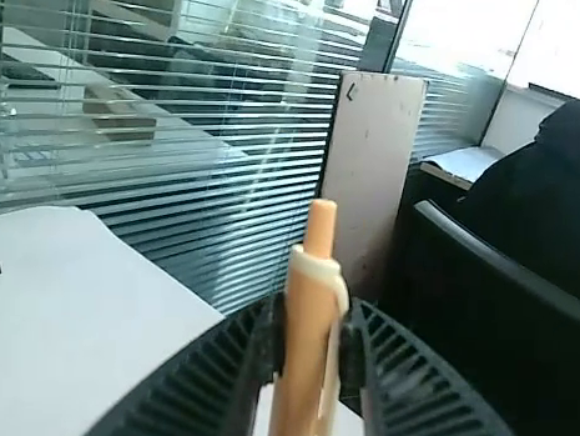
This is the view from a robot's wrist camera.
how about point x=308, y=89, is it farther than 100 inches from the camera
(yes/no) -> No
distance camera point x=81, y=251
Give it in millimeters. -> About 753 millimeters
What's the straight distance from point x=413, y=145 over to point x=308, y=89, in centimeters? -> About 47.6 centimeters
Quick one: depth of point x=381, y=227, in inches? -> About 62.0 inches
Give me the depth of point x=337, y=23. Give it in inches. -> About 48.3 inches
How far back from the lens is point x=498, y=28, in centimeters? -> About 177.2 centimeters
